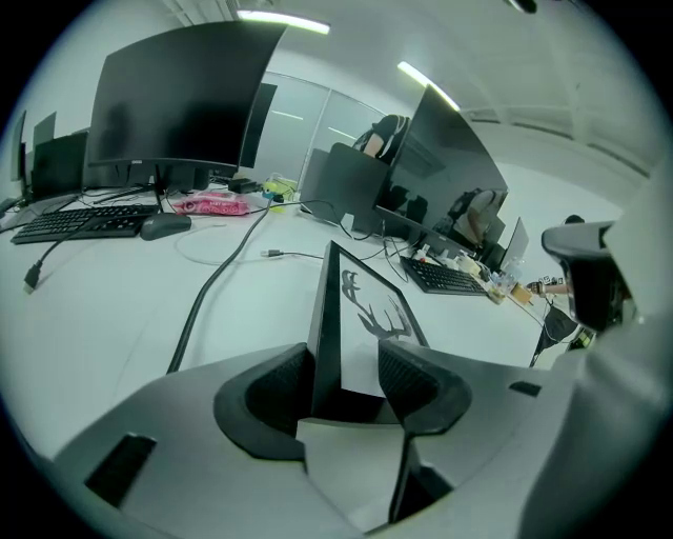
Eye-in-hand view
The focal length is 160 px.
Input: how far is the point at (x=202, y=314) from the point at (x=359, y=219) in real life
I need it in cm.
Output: 49.7 cm
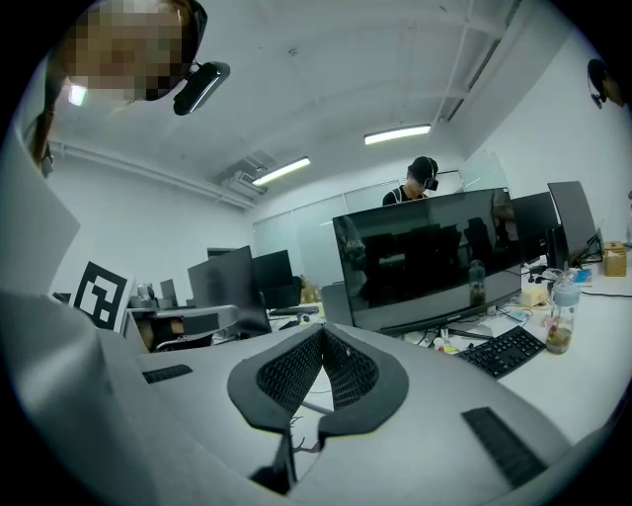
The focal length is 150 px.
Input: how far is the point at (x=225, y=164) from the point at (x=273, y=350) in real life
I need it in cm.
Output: 393.2 cm
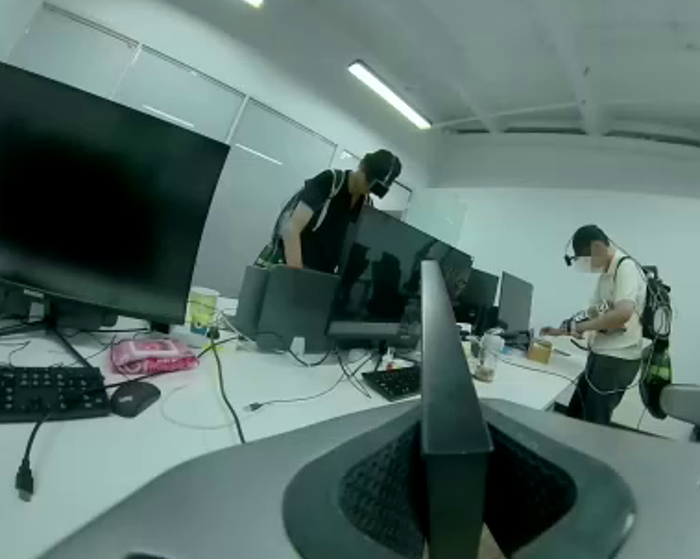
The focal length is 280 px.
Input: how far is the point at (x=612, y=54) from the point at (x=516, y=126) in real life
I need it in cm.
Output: 188.9 cm
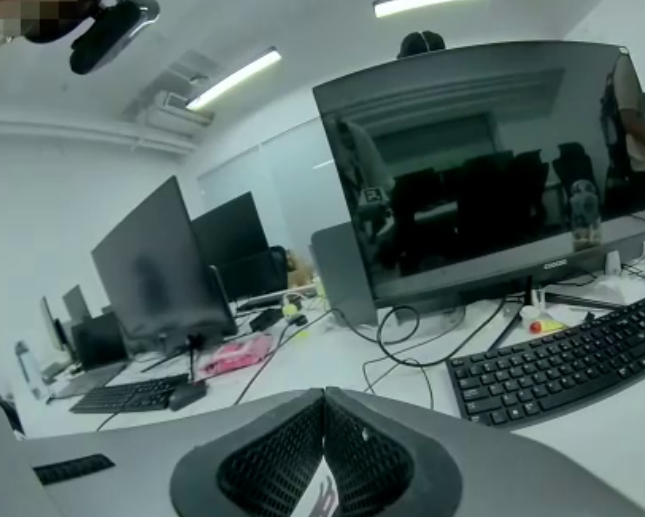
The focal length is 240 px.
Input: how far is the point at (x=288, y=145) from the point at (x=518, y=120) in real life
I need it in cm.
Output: 321.3 cm
